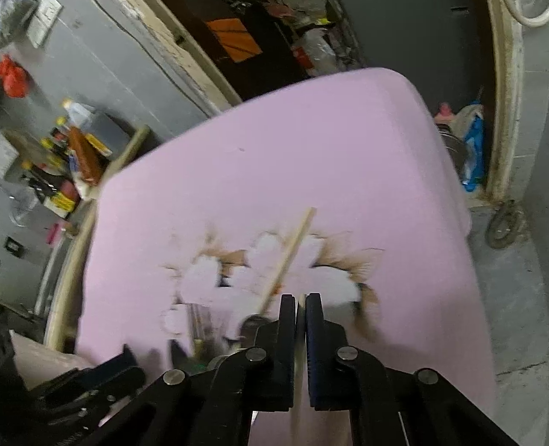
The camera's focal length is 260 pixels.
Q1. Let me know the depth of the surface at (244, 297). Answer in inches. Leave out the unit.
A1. 7.1

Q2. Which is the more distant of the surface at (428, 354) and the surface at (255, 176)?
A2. surface at (255, 176)

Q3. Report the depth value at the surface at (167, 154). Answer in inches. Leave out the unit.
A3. 13.3

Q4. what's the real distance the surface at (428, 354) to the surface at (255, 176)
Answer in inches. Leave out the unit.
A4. 7.8

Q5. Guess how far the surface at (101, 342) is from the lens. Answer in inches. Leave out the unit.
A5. 10.1

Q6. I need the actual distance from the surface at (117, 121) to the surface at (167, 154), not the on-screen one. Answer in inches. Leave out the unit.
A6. 19.6

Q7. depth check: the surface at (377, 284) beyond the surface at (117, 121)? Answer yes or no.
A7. No.

